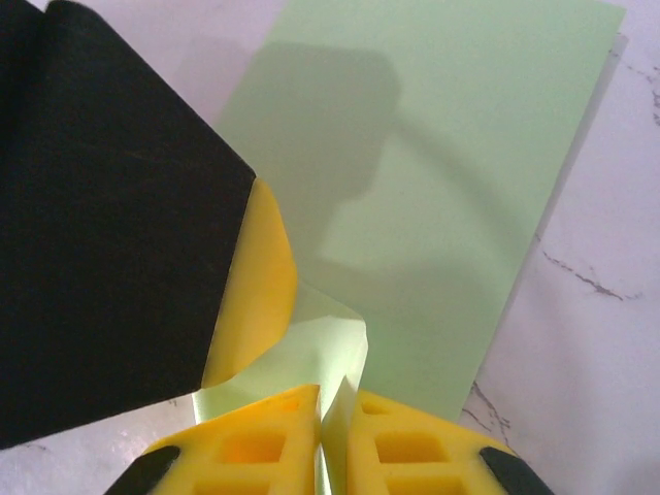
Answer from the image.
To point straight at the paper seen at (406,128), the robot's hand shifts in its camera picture up.
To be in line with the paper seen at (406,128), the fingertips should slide 0.021 metres right.
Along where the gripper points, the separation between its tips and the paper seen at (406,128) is 0.050 metres.
